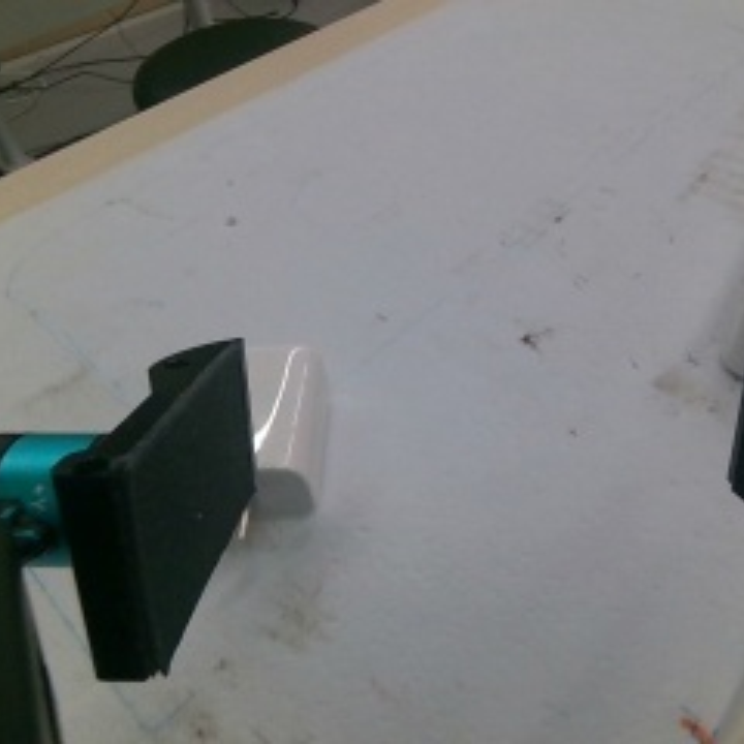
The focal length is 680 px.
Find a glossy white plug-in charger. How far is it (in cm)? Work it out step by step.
Location: (286, 370)
Endpoints: (288, 348), (288, 516)
Apparent size = 516 - 348 = 168 px
Real size ≈ 5.2 cm
Distance = focal length × real size / apparent size = 680 × 5.2 / 168 = 21.0 cm
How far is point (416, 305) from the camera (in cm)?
26.7
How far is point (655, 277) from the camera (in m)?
0.269
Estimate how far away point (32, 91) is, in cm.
197.0
